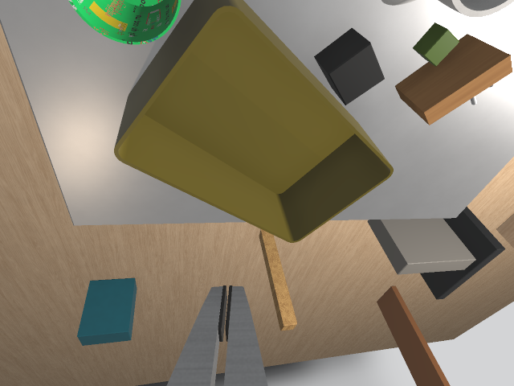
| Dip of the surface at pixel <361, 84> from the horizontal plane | 0 degrees |
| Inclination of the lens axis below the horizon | 44 degrees |
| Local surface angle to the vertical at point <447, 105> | 90 degrees |
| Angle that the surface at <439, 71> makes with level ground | 90 degrees |
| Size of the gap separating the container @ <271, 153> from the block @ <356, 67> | 0.005 meters |
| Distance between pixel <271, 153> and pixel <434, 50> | 0.210 meters |
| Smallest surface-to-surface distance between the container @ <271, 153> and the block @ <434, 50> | 0.093 meters |
